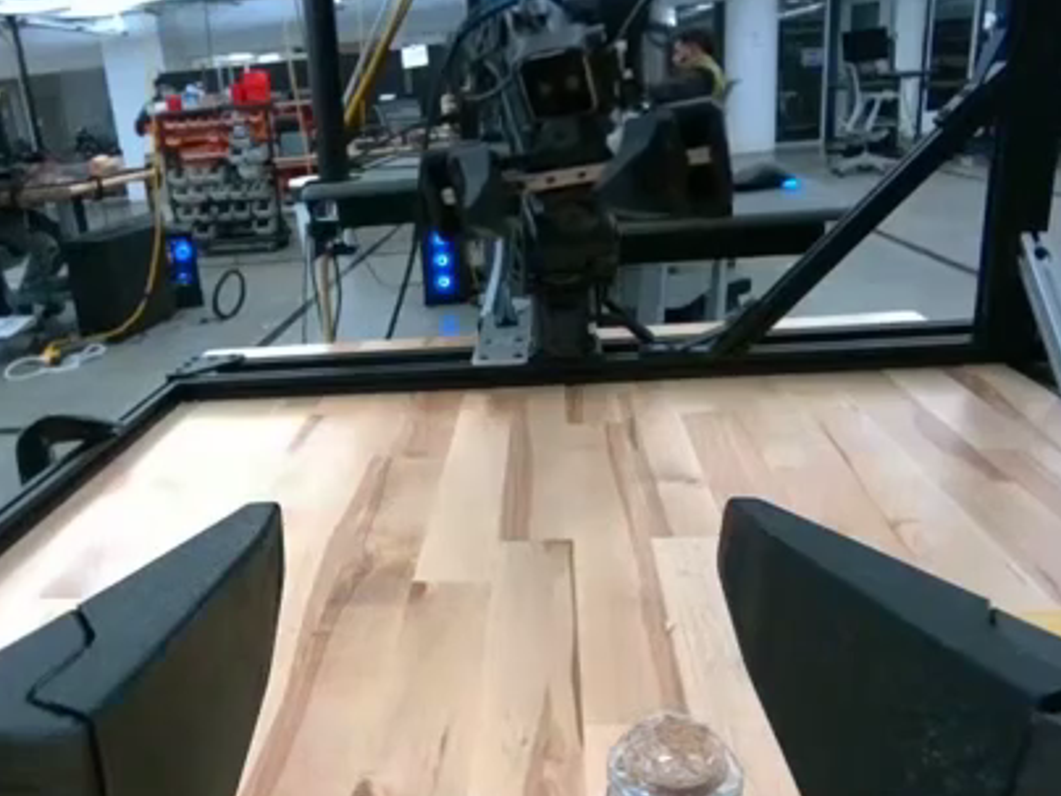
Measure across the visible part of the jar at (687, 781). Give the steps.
Actual span ≈ 3.9 cm
Opposite edges: (607, 781), (741, 781)
Apparent span = 741 - 607 = 134 px
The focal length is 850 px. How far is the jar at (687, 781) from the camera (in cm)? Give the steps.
Distance = focal length · actual span / apparent span = 850 · 3.9 / 134 = 24.7 cm
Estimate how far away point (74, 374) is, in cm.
423.4
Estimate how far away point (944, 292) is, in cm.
338.8
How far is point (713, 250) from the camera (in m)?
1.175
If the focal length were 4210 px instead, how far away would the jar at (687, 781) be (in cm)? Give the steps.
Distance = focal length · actual span / apparent span = 4210 · 3.9 / 134 = 122.5 cm
